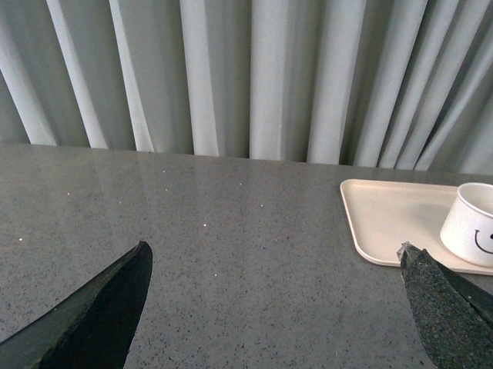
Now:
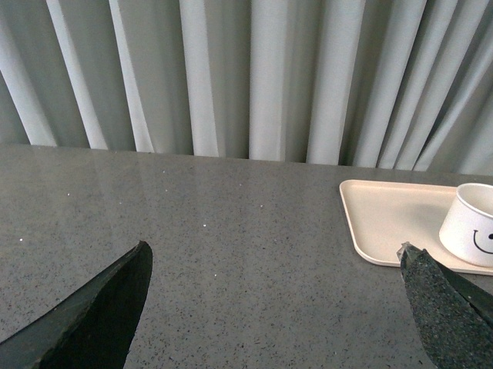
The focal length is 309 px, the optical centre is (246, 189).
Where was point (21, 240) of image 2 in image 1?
[20, 239]
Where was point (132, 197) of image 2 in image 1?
[132, 197]
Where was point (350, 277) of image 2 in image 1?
[351, 277]
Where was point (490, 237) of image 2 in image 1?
[491, 237]
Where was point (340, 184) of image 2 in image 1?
[341, 183]
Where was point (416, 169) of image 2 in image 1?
[417, 169]
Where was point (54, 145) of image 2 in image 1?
[54, 144]
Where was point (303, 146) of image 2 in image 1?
[303, 145]
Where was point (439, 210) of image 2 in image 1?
[440, 209]
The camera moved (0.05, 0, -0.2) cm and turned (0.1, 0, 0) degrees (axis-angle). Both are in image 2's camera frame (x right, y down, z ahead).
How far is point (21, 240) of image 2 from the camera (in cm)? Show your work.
In image 1: (20, 239)
Lens distortion: small
Without the rotation = (20, 239) rotated by (-0.1, 0, 0) degrees = (20, 240)
Disparity in x = 20 - 21 = -1 px, too small to triangulate
Depth by eye ≈ 47.3 cm
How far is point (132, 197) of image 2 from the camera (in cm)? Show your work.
In image 1: (132, 197)
Lens distortion: small
Without the rotation = (132, 197) rotated by (-0.1, 0, 0) degrees = (132, 198)
Disparity in y = 198 - 197 = 1 px, too small to triangulate
Depth by eye ≈ 57.7 cm
